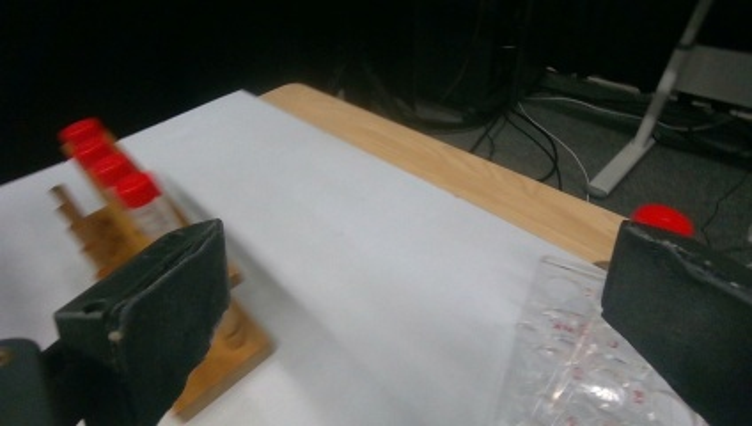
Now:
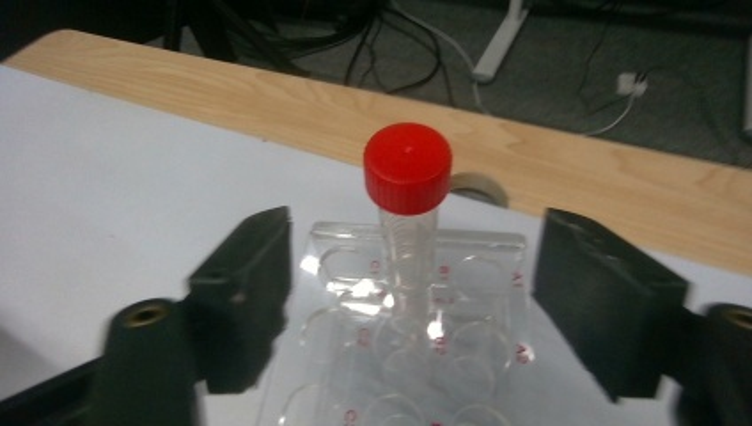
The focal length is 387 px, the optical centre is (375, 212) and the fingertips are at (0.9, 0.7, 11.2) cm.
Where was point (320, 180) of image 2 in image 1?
[501, 235]
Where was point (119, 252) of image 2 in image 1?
[346, 246]
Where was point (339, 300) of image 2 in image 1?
[552, 319]
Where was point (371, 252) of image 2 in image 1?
[585, 282]
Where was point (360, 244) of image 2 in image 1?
[577, 275]
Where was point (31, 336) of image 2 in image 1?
[286, 283]
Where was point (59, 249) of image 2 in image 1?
[303, 232]
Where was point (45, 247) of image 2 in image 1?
[293, 229]
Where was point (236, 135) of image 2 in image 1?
[434, 187]
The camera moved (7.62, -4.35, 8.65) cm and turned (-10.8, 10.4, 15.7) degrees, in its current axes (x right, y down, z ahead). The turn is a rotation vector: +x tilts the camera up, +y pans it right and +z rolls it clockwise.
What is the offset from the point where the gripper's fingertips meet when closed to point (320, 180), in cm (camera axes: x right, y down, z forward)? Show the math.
Same point in image 1: (501, 235)
Lens distortion: small
With the camera's turn undone = (501, 235) rotated by (10.8, -10.4, -15.7) degrees = (420, 138)
Parallax in x = 420 − 320 = 100 px
Pixels from centre = 420 − 375 = 45 px
Depth = (focal length × move right − pixels from centre × move ahead) ÷ parallax = (387 × 7.62 − 45 × 8.65) ÷ 100 = (2948.94 − 389.25) ÷ 100 = 2559.69 ÷ 100 = 25.6 cm
Right of the camera = (x − centre x) × depth ÷ focal length = (320 − 375) × 25.6 ÷ 387 = -3.6 cm
Down from the camera = (y − centre y) × depth ÷ focal length = (180 − 212) × 25.6 ÷ 387 = -2.1 cm
From the fingertips = (right, down, depth) − fingertips = (-3.6, -2.1, 25.6) − (0.9, 0.7, 11.2) = (-4.5, -2.8, 14.4) cm
Between the fingers? no
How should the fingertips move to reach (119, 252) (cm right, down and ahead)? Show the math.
Same point in image 1: (346, 246)
Lens distortion: small
With the camera's turn undone = (346, 246) rotated by (10.8, -10.4, -15.7) degrees = (275, 190)
Parallax in x = 275 − 119 = 156 px
Pixels from centre = 275 − 375 = -100 px
Depth = (focal length × move right − pixels from centre × move ahead) ÷ parallax = (387 × 7.62 − (-100) × 8.65) ÷ 156 = (2948.94 − (-865)) ÷ 156 = 3813.94 ÷ 156 = 24.4 cm
Right of the camera = (x − centre x) × depth ÷ focal length = (119 − 375) × 24.4 ÷ 387 = -16.1 cm
Down from the camera = (y − centre y) × depth ÷ focal length = (252 − 212) × 24.4 ÷ 387 = 2.5 cm
From the fingertips = (right, down, depth) − fingertips = (-16.1, 2.5, 24.4) − (0.9, 0.7, 11.2) = (-17.0, 1.8, 13.2) cm
Between the fingers? no
